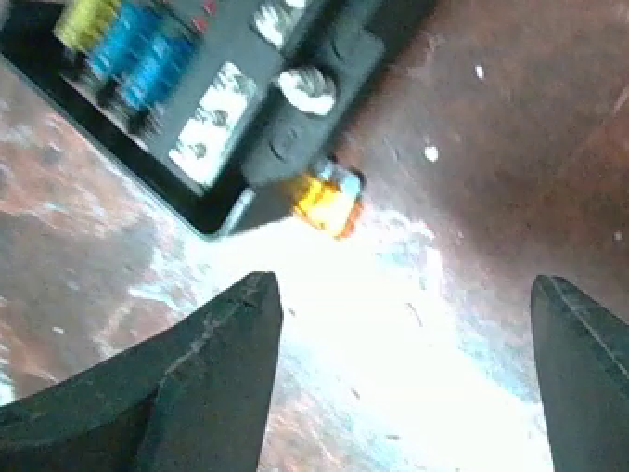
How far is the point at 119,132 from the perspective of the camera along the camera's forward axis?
199 mm

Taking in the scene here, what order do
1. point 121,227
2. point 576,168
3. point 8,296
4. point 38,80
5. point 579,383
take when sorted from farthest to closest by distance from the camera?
point 8,296, point 121,227, point 38,80, point 576,168, point 579,383

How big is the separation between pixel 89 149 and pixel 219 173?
65 mm

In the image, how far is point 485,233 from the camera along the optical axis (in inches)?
7.42

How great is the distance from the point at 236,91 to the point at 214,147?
0.015m

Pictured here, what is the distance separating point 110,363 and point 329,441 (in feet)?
0.424

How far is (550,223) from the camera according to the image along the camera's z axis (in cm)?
18.1

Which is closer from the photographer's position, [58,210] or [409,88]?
[409,88]

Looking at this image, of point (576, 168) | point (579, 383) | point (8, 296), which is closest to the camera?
point (579, 383)

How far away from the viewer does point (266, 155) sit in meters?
0.187

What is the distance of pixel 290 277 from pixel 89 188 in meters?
0.072

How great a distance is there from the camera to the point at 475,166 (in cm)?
18.6

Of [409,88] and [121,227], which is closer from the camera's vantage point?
[409,88]

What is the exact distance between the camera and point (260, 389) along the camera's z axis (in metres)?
0.137

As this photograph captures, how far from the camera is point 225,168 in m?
0.188

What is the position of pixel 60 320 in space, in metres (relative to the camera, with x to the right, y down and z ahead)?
(-0.082, 0.027, 0.251)

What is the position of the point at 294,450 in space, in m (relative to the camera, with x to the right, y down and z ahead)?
(-0.006, 0.064, 0.224)

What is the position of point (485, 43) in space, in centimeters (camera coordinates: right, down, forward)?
(4.3, -4.9, 18.0)

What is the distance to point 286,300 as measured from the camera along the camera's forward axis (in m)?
0.216

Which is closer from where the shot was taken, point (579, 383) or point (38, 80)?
point (579, 383)

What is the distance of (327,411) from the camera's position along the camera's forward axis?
0.711 feet

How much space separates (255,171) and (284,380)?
6.7 cm

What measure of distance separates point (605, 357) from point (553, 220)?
0.092m
